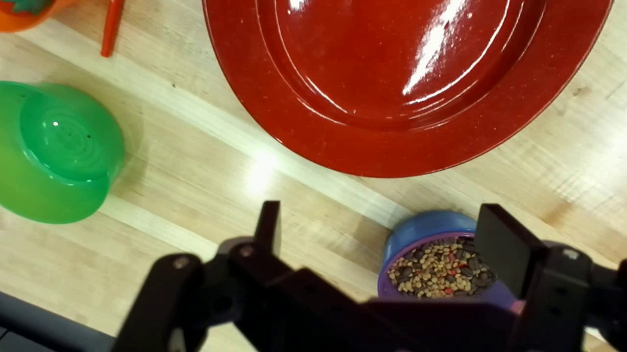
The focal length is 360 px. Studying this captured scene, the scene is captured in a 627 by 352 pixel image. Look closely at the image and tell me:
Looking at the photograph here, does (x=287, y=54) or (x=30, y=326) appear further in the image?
(x=30, y=326)

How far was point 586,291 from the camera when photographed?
0.090m

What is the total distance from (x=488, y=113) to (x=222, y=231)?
25.9 centimetres

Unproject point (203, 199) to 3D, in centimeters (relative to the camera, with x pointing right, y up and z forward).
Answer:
(-10.5, -2.1, 34.0)

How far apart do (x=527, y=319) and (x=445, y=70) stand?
226 millimetres

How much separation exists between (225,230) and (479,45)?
271 millimetres

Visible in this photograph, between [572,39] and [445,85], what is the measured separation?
8.1 centimetres

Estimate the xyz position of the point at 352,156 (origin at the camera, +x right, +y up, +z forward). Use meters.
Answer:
(0.030, 0.017, 0.286)

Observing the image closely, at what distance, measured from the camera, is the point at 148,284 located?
96mm

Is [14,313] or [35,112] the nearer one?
[35,112]

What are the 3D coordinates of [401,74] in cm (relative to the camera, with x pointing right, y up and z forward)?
(6.6, 7.8, 27.2)

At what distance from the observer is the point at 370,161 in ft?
0.941

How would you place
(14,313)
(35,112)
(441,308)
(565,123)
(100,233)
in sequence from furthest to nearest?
(14,313) > (100,233) > (35,112) > (565,123) > (441,308)

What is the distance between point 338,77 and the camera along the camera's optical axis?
275 millimetres

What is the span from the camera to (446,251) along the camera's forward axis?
1.023 ft

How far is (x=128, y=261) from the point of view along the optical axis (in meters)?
0.383

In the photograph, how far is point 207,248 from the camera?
366 mm

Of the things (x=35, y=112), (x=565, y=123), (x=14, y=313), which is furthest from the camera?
(x=14, y=313)

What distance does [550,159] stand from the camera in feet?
0.972

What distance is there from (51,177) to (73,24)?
14.2cm

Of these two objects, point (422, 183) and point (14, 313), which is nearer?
point (422, 183)

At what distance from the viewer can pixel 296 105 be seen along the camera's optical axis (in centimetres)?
27.5

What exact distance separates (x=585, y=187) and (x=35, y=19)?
43.5cm
